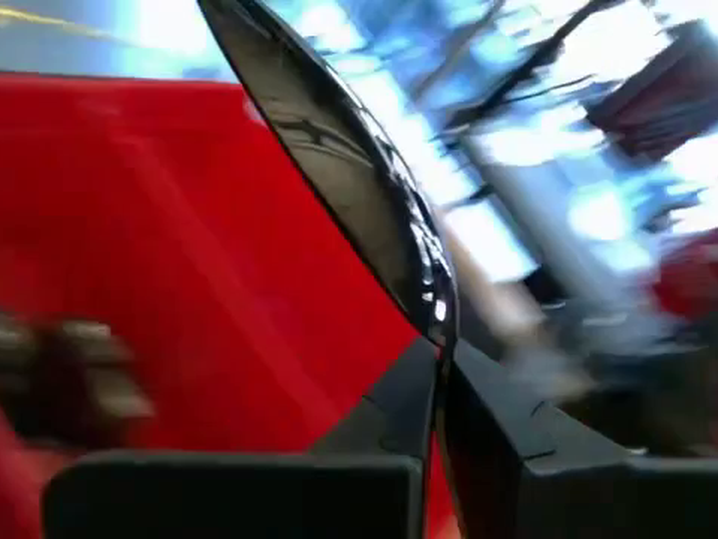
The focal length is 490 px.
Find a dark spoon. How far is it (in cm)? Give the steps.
Location: (346, 166)
Opposite edges: (307, 181), (380, 129)
Apparent size = sqrt((380 - 307)^2 + (181 - 129)^2) = 90 px
Real size ≈ 1.7 cm
Distance from the camera = focal length * real size / apparent size = 490 * 1.7 / 90 = 9.3 cm
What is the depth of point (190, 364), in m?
0.22
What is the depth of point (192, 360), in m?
0.22
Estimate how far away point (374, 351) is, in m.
0.28
